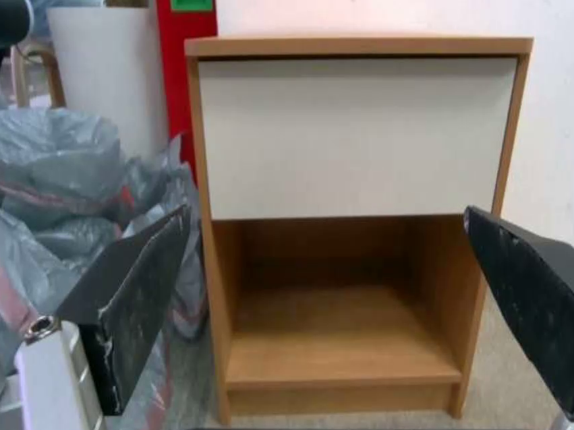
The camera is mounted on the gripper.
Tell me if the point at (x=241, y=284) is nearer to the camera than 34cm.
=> No.
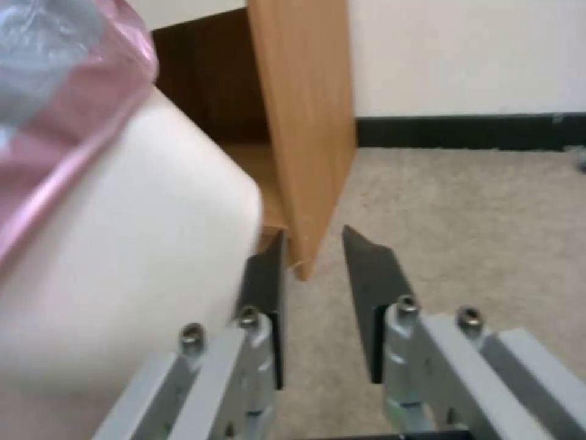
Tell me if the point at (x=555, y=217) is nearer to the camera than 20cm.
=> No.
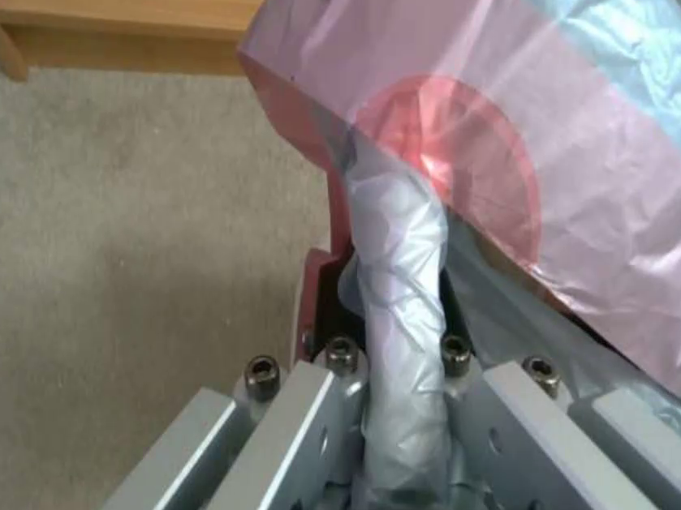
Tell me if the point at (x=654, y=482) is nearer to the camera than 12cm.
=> Yes.
